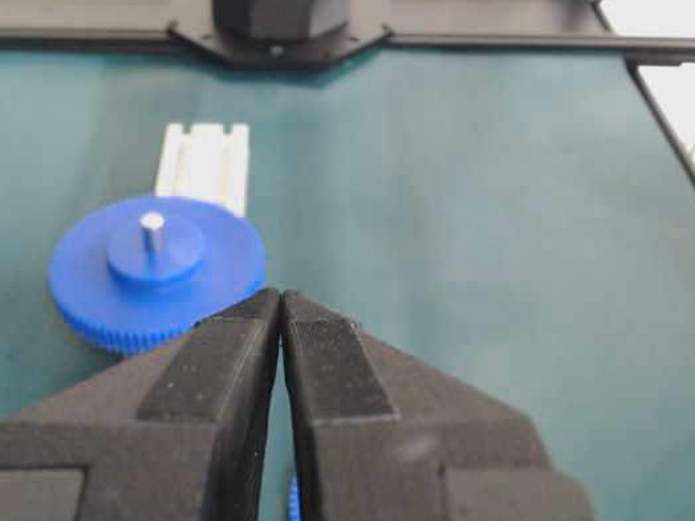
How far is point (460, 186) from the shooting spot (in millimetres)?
640

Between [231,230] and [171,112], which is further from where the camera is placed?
[171,112]

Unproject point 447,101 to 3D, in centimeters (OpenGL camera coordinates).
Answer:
(8.8, 14.0, -75.1)

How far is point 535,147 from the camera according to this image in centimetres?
69.2

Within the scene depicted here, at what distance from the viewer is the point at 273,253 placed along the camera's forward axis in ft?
1.84

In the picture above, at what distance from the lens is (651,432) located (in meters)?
0.45

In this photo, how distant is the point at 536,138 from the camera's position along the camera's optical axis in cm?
70.4

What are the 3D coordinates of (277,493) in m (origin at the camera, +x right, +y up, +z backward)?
(-0.034, -0.113, -0.407)

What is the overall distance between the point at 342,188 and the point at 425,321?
0.15m

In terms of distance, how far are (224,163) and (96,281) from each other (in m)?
0.19

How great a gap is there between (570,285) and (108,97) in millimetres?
423

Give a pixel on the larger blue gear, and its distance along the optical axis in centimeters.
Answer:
(155,272), 44.2 centimeters

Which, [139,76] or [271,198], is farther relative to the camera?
[139,76]

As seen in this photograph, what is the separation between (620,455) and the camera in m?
0.44

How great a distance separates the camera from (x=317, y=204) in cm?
60.9

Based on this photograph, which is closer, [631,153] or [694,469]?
[694,469]

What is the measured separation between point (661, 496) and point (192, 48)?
1.705ft

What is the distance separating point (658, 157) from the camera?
69.4 centimetres

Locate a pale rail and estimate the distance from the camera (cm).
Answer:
[203, 166], 60.9 cm

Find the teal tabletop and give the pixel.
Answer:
(479,227)
